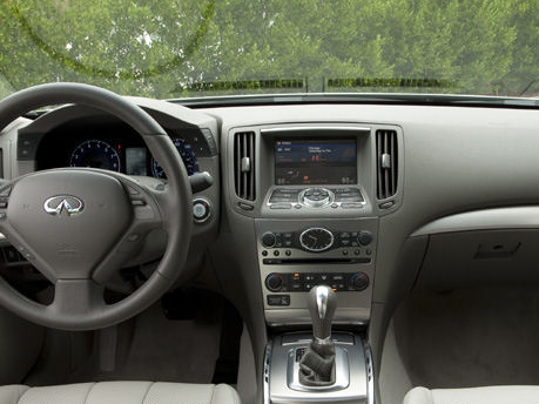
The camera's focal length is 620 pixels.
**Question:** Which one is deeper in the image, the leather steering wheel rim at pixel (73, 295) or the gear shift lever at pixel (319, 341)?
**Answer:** The gear shift lever.

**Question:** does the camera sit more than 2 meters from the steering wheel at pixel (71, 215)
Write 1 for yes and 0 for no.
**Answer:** 0

